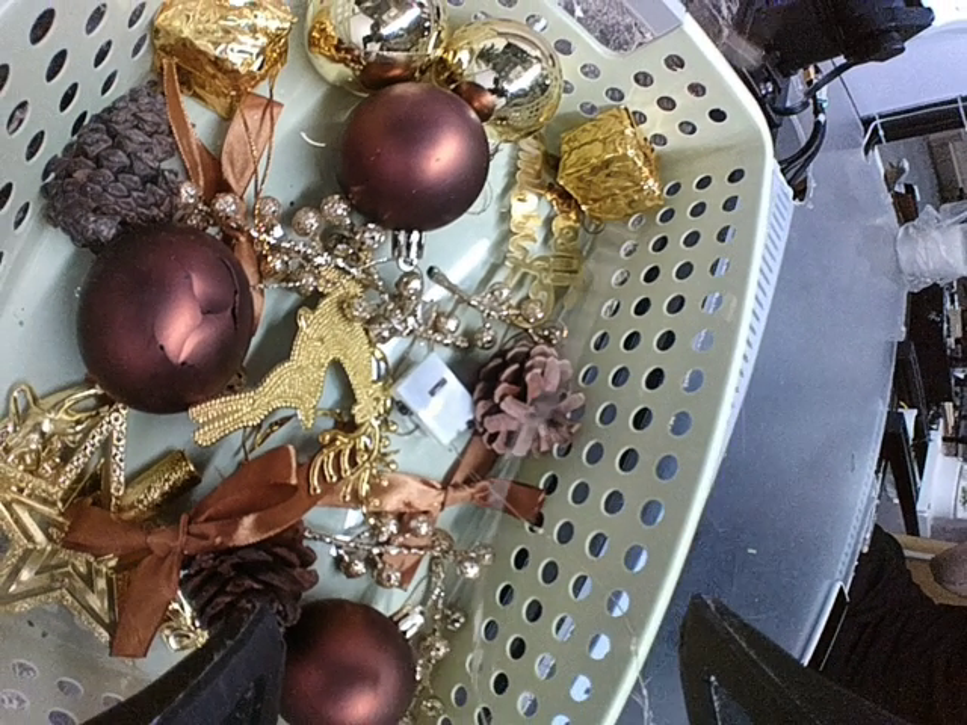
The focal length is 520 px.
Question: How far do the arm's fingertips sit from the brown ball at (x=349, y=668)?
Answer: 5.6 cm

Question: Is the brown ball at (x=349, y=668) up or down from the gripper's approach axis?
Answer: down

